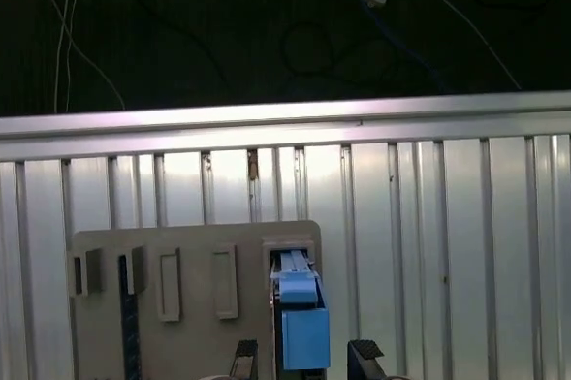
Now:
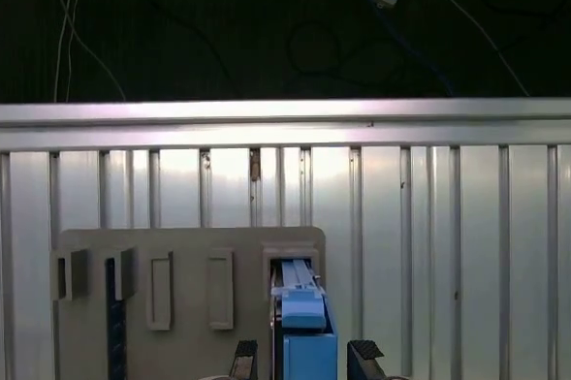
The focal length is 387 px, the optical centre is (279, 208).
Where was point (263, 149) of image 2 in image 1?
[260, 150]
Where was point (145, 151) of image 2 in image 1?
[150, 156]
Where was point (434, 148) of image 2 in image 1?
[419, 143]
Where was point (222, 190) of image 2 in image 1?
[223, 190]
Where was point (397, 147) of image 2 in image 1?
[385, 144]
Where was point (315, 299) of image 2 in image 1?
[308, 278]
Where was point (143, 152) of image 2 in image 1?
[149, 157]
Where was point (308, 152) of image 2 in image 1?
[302, 151]
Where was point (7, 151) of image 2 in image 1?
[22, 160]
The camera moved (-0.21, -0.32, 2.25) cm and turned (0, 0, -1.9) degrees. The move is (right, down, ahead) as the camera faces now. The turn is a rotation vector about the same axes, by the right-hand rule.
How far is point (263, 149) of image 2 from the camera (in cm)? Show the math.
In image 1: (260, 150)
Lens distortion: small
Corrected for the turn = (260, 150) rotated by (0, 0, 1.9) degrees = (262, 149)
Disparity in x = 262 − 263 = -1 px, too small to triangulate
Estimated depth ≈ 30.4 cm
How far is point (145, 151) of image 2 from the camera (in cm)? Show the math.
In image 1: (150, 156)
Lens distortion: small
Corrected for the turn = (150, 156) rotated by (0, 0, 1.9) degrees = (152, 152)
Disparity in x = 152 − 145 = 7 px, too small to triangulate
Estimated depth ≈ 30.3 cm
